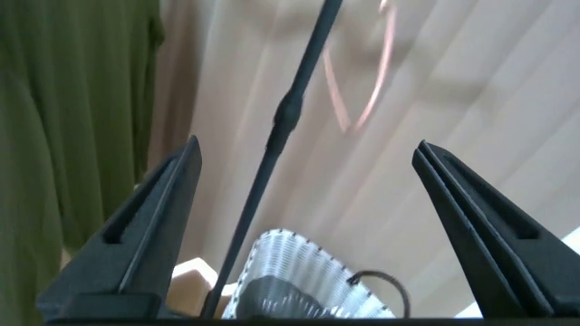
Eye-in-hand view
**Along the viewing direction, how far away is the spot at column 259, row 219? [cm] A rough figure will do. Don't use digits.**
Eighty-one centimetres.

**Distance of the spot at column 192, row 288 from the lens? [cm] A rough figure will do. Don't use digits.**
Ninety-five centimetres.

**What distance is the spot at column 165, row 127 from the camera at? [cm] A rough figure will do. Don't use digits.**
Seventy-five centimetres.

